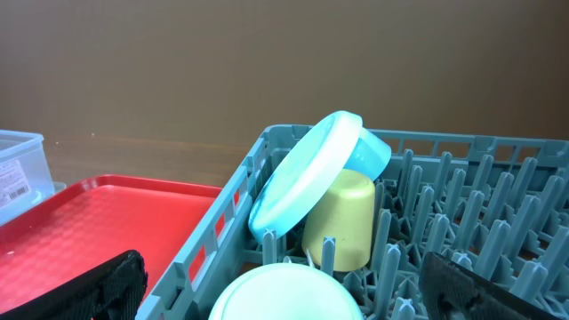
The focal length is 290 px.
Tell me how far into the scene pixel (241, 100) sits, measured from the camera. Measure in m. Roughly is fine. 0.63
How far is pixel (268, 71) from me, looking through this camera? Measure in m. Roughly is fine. 0.59
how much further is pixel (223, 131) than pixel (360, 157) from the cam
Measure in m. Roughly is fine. 0.31
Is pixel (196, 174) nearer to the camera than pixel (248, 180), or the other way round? pixel (248, 180)
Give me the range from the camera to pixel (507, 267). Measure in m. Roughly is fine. 0.31
